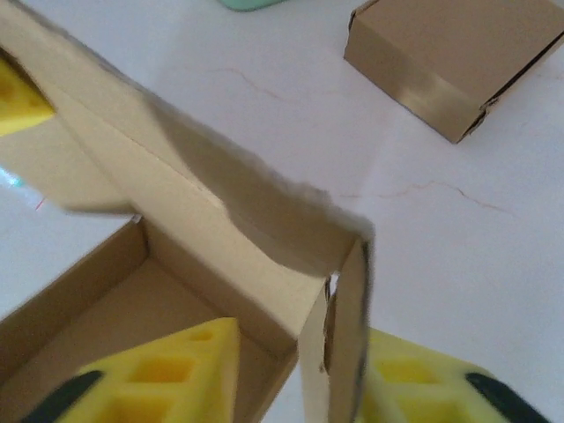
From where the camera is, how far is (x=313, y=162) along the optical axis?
0.325m

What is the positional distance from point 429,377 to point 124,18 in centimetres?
46.6

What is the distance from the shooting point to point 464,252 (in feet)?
0.963

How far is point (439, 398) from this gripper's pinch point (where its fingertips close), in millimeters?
44

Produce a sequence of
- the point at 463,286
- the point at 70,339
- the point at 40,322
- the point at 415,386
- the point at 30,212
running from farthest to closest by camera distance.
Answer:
the point at 30,212 > the point at 463,286 > the point at 70,339 > the point at 40,322 > the point at 415,386

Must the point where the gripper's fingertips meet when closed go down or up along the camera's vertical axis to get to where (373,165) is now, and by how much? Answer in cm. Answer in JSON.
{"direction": "up", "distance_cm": 7.7}

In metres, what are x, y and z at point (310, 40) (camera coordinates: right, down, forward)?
(0.034, -0.190, 0.381)

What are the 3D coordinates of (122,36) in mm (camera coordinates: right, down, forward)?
(-178, -196, 385)

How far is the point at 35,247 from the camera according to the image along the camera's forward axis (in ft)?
0.974

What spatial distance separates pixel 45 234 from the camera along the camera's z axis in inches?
11.84

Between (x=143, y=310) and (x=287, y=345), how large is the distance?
0.116 meters

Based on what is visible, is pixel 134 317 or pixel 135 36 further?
pixel 135 36

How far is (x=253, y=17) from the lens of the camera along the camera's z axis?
39.5 centimetres

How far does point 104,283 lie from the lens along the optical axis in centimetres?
26.0

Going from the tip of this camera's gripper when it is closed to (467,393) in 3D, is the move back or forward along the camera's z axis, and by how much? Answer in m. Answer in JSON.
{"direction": "back", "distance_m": 0.036}

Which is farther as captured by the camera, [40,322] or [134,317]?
[134,317]

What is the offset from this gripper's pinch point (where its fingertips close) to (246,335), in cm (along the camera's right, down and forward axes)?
(-2.7, 6.1, 17.1)

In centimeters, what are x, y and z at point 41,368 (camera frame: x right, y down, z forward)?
(-17.4, 11.5, 25.0)

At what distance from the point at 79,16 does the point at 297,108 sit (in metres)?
0.283

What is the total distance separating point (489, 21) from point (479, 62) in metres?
0.052

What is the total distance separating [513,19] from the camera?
0.319 metres

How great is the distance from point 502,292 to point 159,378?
0.971 feet

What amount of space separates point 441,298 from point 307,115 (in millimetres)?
206

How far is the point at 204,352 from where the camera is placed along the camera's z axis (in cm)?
7.2

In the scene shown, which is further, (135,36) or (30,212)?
(135,36)

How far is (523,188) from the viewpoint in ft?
1.034

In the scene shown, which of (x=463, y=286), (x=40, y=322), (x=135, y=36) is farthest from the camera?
(x=135, y=36)
